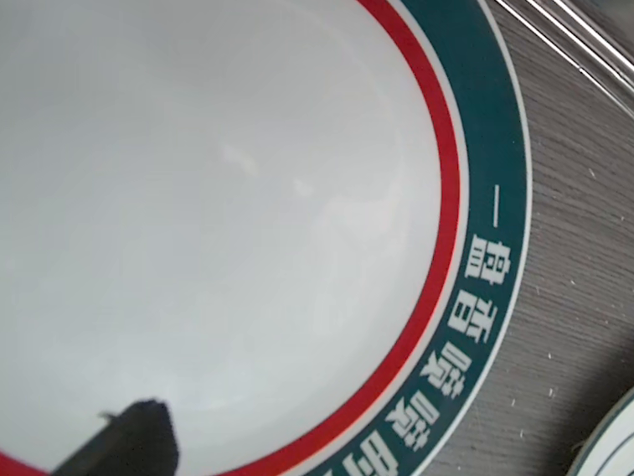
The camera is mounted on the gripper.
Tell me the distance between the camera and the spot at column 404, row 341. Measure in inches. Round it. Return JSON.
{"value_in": 8}
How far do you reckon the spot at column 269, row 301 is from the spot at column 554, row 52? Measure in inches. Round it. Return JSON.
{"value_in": 6}
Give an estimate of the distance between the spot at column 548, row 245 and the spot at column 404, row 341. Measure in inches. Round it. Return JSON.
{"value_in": 4}
